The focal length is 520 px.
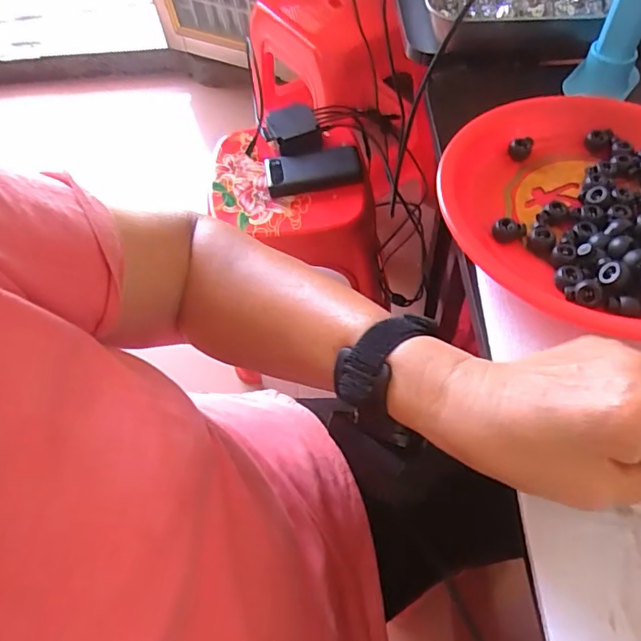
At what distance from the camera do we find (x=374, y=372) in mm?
267

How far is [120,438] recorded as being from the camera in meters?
0.233

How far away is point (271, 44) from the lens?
1027 mm

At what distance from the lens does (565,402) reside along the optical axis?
222mm

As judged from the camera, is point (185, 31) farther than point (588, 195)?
Yes

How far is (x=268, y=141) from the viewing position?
0.849 meters

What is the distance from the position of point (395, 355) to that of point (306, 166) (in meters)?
0.622

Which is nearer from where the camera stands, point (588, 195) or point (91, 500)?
point (91, 500)

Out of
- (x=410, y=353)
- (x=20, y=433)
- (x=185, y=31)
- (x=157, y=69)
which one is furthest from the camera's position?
(x=157, y=69)

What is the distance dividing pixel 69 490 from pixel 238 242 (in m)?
0.184

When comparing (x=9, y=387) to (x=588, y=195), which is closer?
(x=9, y=387)

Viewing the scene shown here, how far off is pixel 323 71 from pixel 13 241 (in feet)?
2.923

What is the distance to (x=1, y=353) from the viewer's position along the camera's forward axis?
0.674ft

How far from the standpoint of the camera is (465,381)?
250 millimetres

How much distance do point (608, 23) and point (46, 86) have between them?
1.777m

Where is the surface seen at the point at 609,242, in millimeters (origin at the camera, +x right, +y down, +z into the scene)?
(187, -51, 318)

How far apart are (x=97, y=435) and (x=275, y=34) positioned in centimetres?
100.9

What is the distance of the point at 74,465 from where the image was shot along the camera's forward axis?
212 mm

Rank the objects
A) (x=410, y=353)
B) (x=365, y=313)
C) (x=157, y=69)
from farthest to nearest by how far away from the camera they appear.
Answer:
(x=157, y=69), (x=365, y=313), (x=410, y=353)

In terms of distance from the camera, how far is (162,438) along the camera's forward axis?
254 mm

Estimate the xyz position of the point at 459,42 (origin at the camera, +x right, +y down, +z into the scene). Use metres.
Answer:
(0.137, -0.272, 0.474)

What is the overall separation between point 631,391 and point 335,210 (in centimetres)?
64.1

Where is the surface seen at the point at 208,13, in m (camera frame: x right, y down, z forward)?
(-0.312, -0.859, 1.396)
